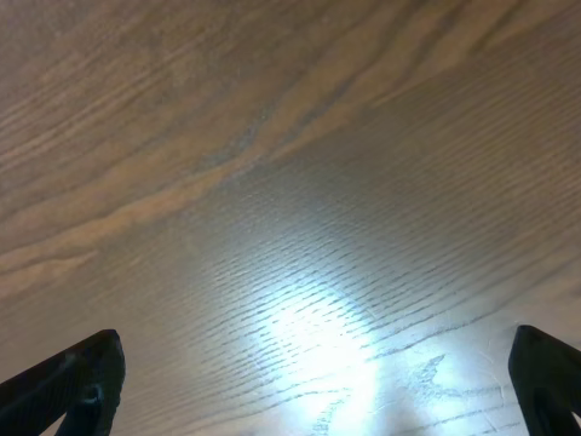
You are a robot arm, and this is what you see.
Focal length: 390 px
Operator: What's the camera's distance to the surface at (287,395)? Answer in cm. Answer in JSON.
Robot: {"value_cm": 30.1}
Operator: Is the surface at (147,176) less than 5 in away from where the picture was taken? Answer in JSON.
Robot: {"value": false}
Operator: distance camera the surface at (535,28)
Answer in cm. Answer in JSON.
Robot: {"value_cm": 22.3}
